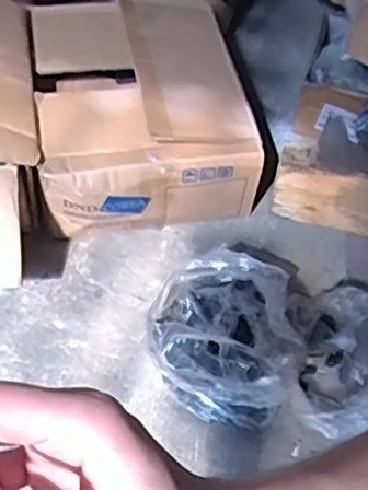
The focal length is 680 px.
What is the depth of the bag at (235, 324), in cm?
74.9
